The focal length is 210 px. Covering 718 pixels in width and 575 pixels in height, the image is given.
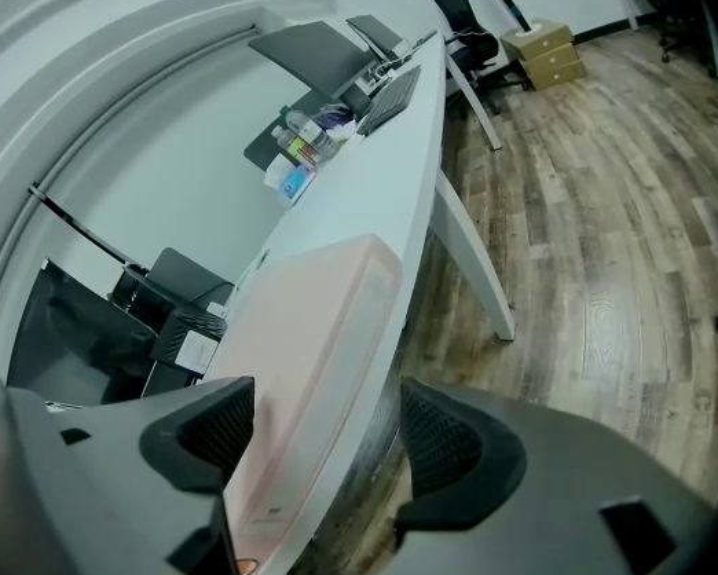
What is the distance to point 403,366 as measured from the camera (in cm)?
88.9

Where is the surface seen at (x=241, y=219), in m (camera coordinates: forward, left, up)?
(0.796, 0.515, 0.303)

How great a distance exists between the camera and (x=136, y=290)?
0.324 m

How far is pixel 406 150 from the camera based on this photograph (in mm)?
236

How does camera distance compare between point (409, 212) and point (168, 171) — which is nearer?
point (409, 212)

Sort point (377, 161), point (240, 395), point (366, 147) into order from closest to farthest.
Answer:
point (240, 395) → point (377, 161) → point (366, 147)

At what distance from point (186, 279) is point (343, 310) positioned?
0.580 meters

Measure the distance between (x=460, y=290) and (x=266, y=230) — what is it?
91.5 centimetres

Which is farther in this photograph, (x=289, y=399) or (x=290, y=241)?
(x=290, y=241)

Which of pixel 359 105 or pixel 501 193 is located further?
pixel 501 193

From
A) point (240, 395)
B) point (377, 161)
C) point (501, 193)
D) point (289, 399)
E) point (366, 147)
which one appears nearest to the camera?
point (240, 395)

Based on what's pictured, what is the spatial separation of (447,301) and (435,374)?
31.4 centimetres

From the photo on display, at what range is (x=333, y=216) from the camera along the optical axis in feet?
0.967

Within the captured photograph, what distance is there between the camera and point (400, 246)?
15.5 centimetres

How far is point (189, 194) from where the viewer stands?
64.2 cm

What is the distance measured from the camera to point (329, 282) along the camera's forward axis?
0.125 meters

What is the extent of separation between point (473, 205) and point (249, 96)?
138.8cm

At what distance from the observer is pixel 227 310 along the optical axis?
1.708ft

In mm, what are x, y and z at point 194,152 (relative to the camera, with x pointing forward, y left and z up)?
(639, 714, 609)

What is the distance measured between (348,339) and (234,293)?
0.571 meters

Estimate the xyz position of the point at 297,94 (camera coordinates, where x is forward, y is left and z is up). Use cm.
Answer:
(98.3, 34.7, 124.3)

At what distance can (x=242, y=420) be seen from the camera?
0.069 m

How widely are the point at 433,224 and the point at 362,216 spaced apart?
6.36 inches
